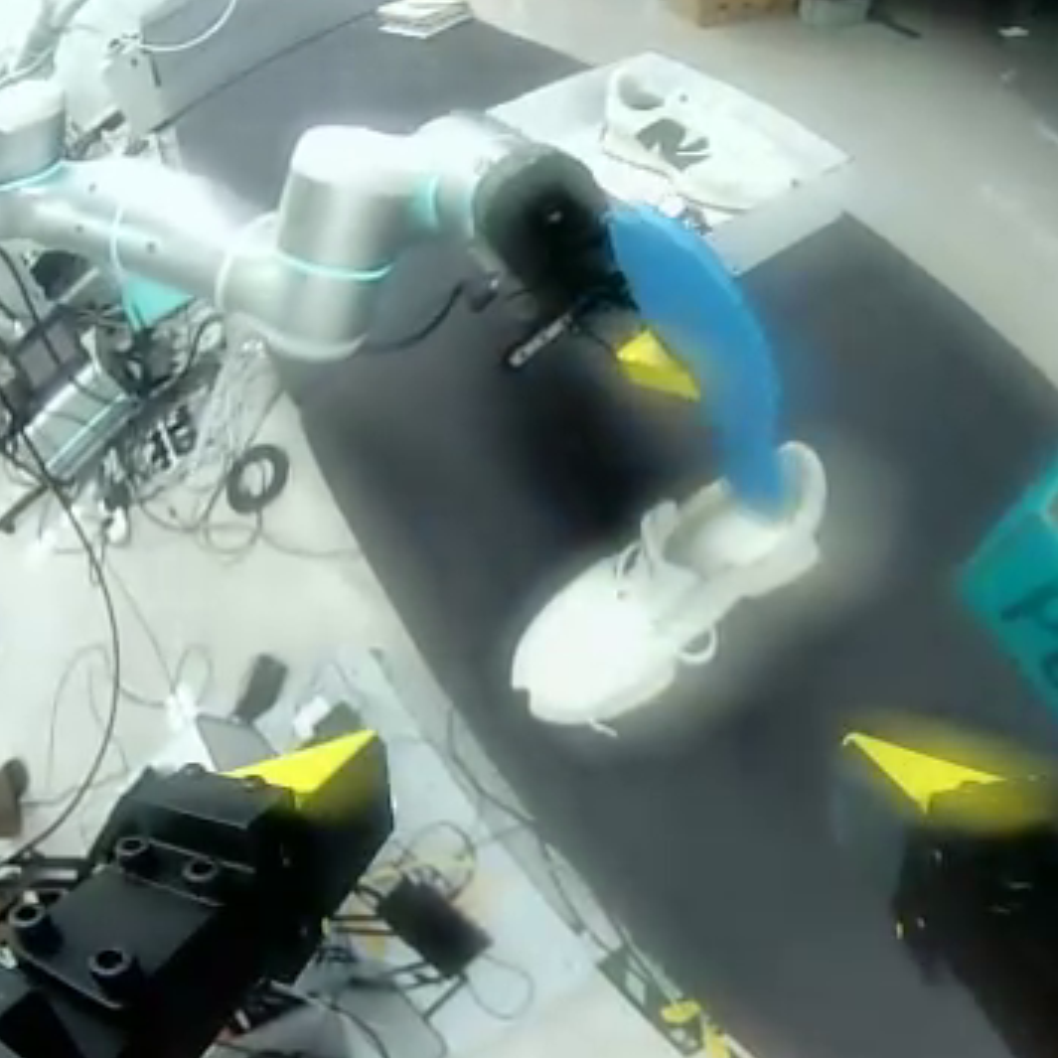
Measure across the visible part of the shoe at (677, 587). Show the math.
Physical size ≈ 27.5 cm
Endpoints: (534, 714), (819, 464)
Size in pixels = √((819 - 534)² + (714 - 464)²) = 379 px
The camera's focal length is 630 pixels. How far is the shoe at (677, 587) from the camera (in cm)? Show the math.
Depth = focal length · physical size / size in pixels = 630 · 27.5 / 379 = 45.7 cm
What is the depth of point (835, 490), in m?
0.559
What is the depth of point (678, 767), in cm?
46.9
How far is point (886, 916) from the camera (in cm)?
40.7
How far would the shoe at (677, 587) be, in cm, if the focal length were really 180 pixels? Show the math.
Depth = focal length · physical size / size in pixels = 180 · 27.5 / 379 = 13.1 cm
